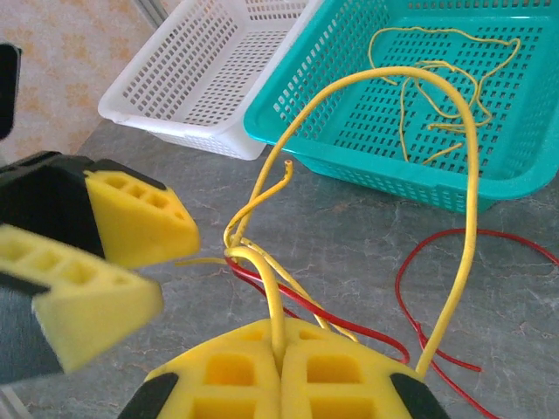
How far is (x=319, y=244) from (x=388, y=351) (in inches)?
4.82

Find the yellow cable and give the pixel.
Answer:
[472,175]

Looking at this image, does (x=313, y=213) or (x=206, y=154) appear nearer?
(x=313, y=213)

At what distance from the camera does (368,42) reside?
0.455 m

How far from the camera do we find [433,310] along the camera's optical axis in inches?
11.54

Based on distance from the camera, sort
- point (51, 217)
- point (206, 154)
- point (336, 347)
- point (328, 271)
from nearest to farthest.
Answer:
point (336, 347)
point (51, 217)
point (328, 271)
point (206, 154)

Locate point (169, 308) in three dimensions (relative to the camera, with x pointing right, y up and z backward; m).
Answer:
(-0.131, -0.118, -0.393)

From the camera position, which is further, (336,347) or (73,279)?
(73,279)

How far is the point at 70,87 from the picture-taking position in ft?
2.242

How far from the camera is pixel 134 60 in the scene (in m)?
0.505

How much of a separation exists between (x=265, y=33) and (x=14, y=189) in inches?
21.49

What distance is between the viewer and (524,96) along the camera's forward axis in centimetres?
35.6

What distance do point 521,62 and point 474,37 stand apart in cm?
6.7

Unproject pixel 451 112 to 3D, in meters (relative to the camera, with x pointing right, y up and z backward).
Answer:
(0.188, 0.106, -0.380)

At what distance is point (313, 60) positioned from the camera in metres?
0.390

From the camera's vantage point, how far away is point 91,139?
0.650 meters

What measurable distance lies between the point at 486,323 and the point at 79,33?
82.2 cm

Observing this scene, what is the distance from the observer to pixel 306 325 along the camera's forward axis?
0.085m
